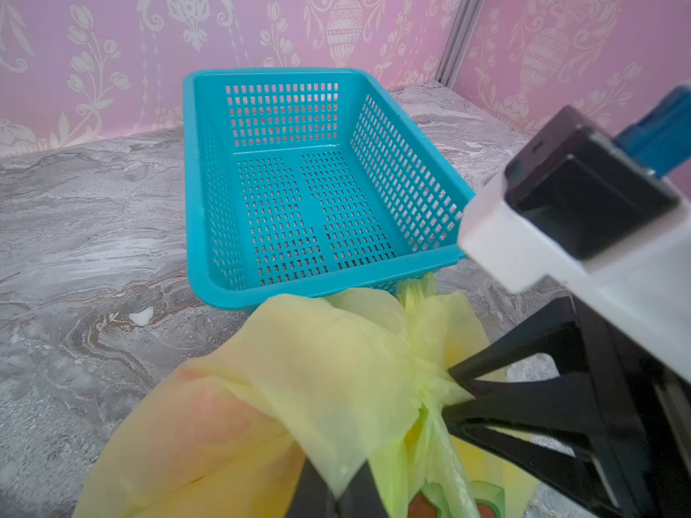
the spot at pixel (337, 60) or the spot at pixel (143, 118) in front: The spot at pixel (143, 118).
measured depth of the spot at pixel (583, 197): 0.08 metres.
depth at the spot at pixel (569, 462): 0.14 metres.
measured depth of the spot at pixel (484, 36): 0.67 metres.
the spot at pixel (325, 70) camera depth: 0.43 metres.
estimated 3D distance, the spot at pixel (484, 36) to the spot at pixel (143, 118): 0.74 metres.
the spot at pixel (325, 70) distance from the spot at pixel (594, 389): 0.46 metres.
